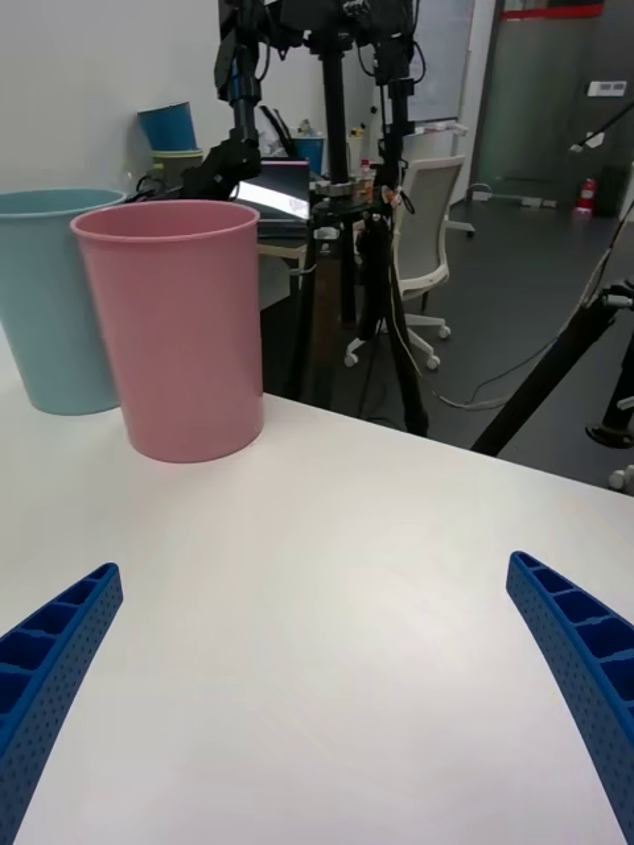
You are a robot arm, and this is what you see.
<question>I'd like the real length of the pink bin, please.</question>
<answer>Approximately 27 centimeters.</answer>
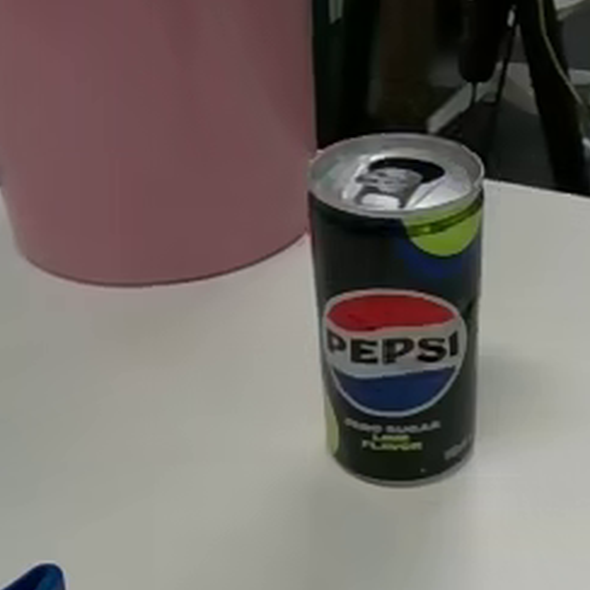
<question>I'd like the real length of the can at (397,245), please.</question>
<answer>Approximately 11 centimeters.</answer>
